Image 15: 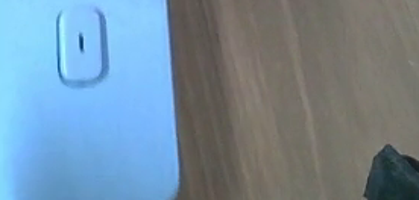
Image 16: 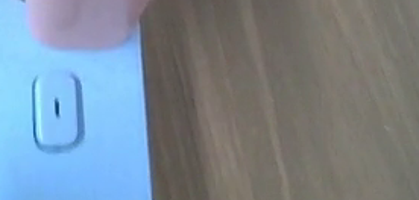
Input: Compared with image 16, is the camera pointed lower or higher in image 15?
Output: lower
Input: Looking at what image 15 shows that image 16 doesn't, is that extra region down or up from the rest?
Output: down
